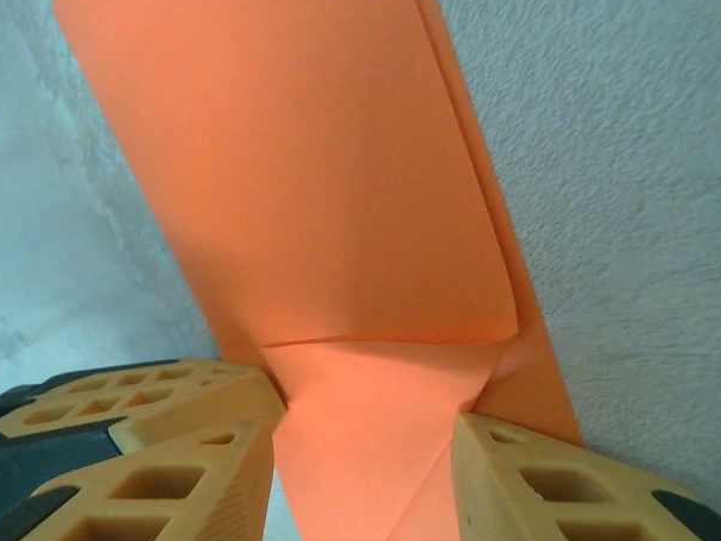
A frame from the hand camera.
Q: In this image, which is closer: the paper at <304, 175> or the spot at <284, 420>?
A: the paper at <304, 175>
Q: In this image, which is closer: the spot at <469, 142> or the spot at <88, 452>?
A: the spot at <469, 142>
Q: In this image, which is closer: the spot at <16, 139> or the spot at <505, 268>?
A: the spot at <505, 268>
